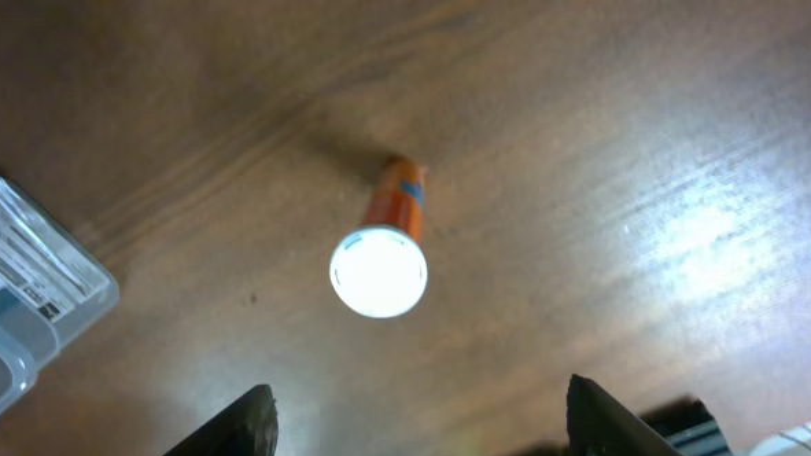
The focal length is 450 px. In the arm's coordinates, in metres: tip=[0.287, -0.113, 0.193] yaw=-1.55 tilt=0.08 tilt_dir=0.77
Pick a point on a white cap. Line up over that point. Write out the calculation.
White cap: at (378, 260)
Spot straight below the gripper: (415, 271)
Error right in the picture ≈ -0.013 m
Error up in the picture ≈ 0.004 m
Picture right, in the arm's axes = (cos(yaw), sin(yaw)) = (cos(-1.55), sin(-1.55)) = (0.021, -1.000)
Picture up, in the arm's axes = (-sin(yaw), cos(yaw)) = (1.000, 0.021)
Move = error right × picture right + error up × picture up = -0.013 × (0.021, -1.000) + 0.004 × (1.000, 0.021) = (0.004, 0.013) m
Target = tip + move = (0.287, -0.113) + (0.004, 0.013) = (0.291, -0.100) m
Distance to move = √(0.004² + 0.013²) = 0.014 m
Already lined up (within 0.02 m)? 0.014 < 0.02, so yes
